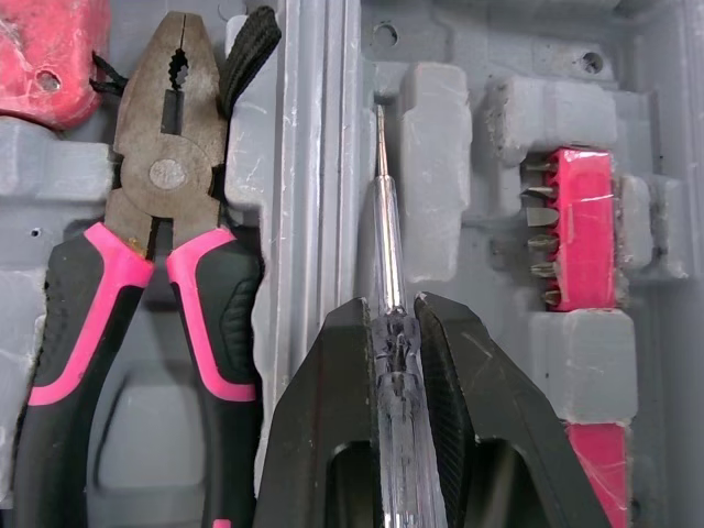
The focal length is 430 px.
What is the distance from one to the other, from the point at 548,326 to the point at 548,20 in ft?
0.317

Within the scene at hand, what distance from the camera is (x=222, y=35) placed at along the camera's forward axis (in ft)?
0.387

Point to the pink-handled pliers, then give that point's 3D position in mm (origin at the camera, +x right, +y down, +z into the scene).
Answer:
[167,174], at (-48, -24, 109)

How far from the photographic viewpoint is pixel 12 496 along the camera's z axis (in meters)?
0.096

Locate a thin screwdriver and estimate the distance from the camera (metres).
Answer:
[381, 221], 0.110 metres

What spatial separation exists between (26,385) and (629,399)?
0.152 metres

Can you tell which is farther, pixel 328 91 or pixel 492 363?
pixel 328 91

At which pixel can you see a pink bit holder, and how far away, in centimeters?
[574,232], 11.8 centimeters

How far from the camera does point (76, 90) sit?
4.25 inches

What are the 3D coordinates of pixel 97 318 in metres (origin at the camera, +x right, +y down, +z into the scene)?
(-0.061, 0.012, 0.101)

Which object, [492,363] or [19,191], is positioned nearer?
[492,363]

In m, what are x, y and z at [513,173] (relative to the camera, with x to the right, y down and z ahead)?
(0.045, -0.027, 0.123)

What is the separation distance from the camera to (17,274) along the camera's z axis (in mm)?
103

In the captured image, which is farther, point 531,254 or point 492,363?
point 531,254

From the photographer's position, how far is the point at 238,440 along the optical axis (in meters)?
0.105

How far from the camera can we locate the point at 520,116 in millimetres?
121

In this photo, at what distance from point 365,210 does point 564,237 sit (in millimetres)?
55

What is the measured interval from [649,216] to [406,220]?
75mm

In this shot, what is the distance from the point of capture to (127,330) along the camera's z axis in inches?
4.25

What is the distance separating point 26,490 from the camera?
0.095m
